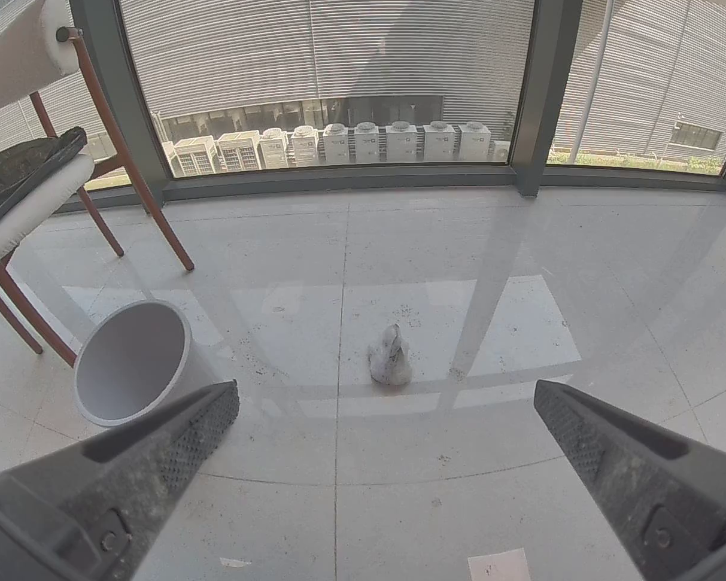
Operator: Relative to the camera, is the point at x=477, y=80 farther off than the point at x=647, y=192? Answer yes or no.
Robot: No
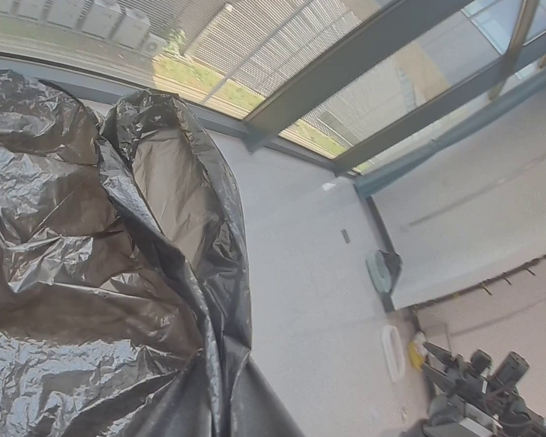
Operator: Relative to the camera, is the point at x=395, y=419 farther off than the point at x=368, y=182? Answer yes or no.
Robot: No
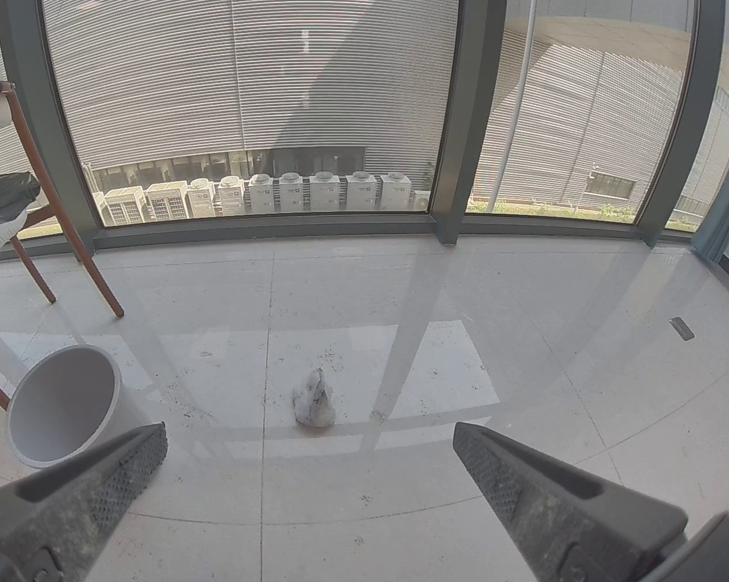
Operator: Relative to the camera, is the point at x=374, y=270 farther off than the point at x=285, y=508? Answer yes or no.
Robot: Yes
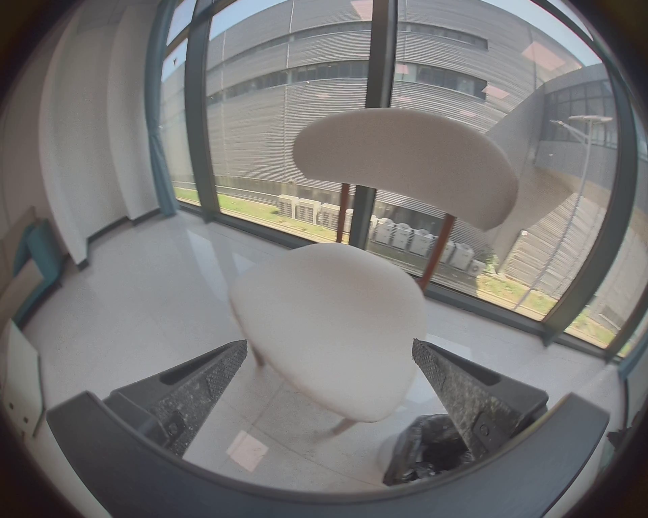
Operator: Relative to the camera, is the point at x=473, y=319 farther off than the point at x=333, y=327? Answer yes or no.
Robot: Yes
